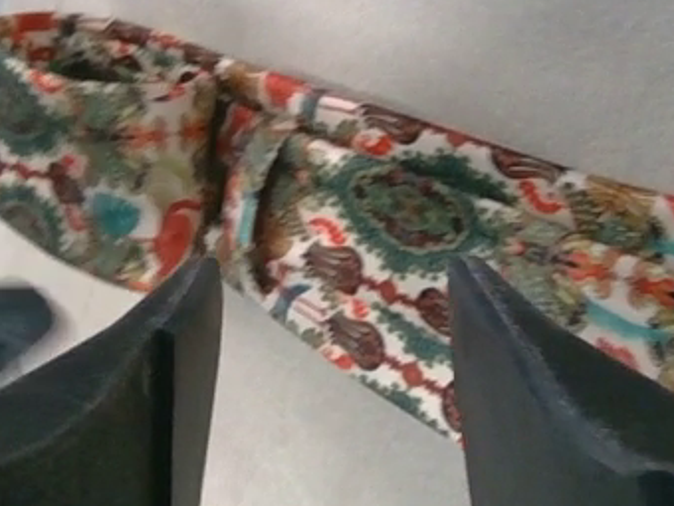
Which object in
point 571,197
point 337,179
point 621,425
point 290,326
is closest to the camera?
point 621,425

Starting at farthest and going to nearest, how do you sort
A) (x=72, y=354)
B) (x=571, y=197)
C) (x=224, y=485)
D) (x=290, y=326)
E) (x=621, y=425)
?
(x=224, y=485) > (x=290, y=326) > (x=571, y=197) > (x=72, y=354) > (x=621, y=425)

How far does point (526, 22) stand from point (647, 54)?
0.026m

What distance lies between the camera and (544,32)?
16.5 cm

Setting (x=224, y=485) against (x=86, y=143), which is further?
(x=224, y=485)

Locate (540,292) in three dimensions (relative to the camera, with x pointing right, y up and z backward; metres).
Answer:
(0.040, -0.008, -0.171)

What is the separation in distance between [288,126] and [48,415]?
0.138 m

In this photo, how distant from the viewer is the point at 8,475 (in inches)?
2.28

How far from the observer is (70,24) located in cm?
25.8

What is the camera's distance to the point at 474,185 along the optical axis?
0.596 feet

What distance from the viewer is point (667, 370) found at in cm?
15.9

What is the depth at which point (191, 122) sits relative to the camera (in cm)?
20.9

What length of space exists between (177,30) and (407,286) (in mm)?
109

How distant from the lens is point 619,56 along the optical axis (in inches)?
6.13

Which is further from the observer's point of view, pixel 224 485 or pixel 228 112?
pixel 224 485

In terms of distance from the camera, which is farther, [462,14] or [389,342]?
[389,342]

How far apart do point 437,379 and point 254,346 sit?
0.075 m

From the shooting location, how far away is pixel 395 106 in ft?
0.645

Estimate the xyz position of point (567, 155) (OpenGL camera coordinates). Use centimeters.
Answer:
(4.6, 1.9, -16.8)

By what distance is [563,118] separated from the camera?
16.7 cm

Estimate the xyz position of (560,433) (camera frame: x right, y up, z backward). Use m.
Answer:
(0.020, -0.016, -0.077)
